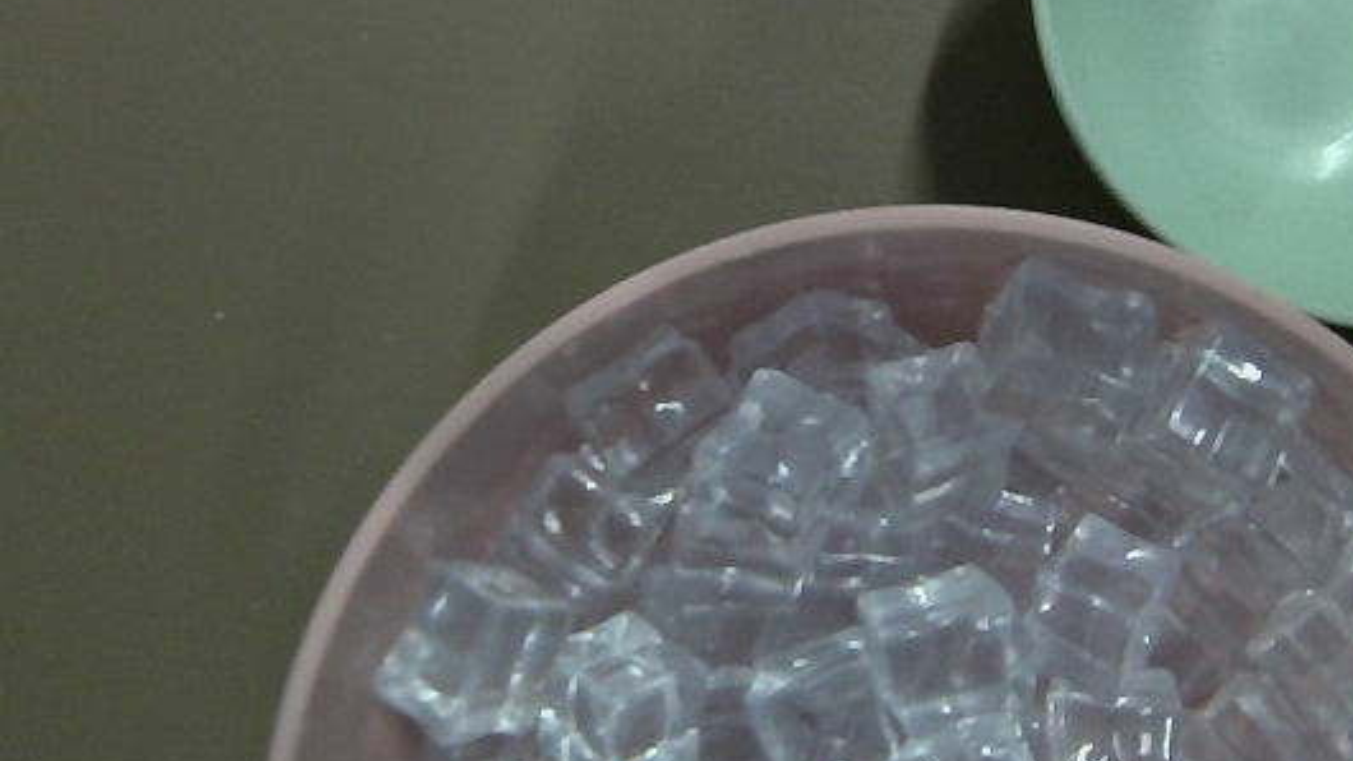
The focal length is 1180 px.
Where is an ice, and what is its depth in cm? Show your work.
Pixel: (468, 667)
Edges: (434, 739), (521, 575)
Span in pixels = √((521 − 434)² + (739 − 575)²) = 186 px
Actual span ≈ 3.2 cm
Distance from the camera = focal length × actual span / span in pixels = 1180 × 3.2 / 186 = 20.3 cm
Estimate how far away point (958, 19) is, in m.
0.276
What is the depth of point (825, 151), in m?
0.274
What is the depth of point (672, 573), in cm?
20.8
